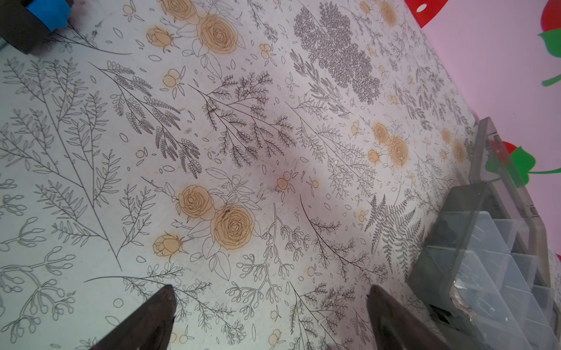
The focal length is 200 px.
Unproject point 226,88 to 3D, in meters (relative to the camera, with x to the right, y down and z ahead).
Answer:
(-0.047, -0.090, 0.200)

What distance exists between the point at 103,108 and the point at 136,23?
0.260 ft

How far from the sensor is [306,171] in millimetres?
227

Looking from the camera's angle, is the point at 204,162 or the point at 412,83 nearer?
the point at 204,162

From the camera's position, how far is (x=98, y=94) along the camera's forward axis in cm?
15.6

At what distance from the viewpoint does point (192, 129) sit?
0.182 m

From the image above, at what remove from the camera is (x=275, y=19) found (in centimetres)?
23.4

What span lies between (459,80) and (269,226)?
0.500 m

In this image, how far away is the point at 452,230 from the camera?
27.6 cm

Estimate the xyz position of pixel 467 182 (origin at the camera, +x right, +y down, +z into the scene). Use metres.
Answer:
(0.362, -0.003, 0.365)

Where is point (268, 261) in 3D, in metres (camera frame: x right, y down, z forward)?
(-0.004, 0.073, 0.196)

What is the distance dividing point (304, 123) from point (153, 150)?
15.8 centimetres

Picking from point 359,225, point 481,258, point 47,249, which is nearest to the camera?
point 47,249

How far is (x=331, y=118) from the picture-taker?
0.823 ft

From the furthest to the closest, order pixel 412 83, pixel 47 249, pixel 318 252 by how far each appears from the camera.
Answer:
pixel 412 83, pixel 318 252, pixel 47 249

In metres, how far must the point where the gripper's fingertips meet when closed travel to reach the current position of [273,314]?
0.119

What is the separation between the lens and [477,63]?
378 mm

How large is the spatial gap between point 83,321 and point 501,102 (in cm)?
69.2

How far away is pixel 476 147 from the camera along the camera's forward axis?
1.174 ft

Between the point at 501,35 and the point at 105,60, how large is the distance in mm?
578

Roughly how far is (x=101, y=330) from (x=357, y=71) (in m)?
0.377

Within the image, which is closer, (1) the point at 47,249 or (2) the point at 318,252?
(1) the point at 47,249

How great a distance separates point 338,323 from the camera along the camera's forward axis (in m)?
0.219

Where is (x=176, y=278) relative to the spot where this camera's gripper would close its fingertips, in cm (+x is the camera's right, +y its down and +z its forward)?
(-7.9, 2.3, 6.9)

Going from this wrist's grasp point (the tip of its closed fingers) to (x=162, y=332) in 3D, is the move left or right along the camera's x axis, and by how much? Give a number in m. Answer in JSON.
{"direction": "left", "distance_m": 0.045}

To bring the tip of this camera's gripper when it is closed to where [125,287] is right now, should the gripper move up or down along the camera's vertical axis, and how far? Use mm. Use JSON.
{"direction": "down", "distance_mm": 23}
